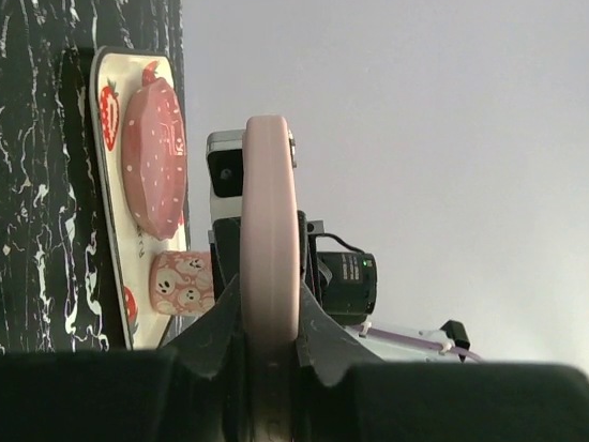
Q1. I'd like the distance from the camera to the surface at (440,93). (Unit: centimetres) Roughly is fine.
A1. 80

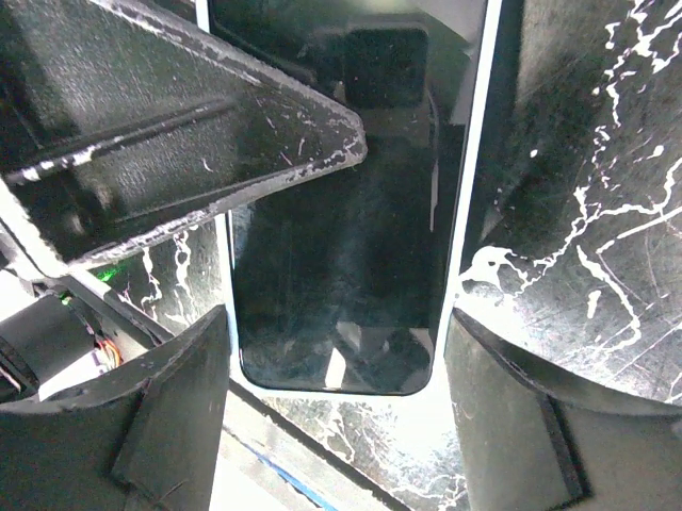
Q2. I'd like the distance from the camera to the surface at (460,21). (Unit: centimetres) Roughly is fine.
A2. 10

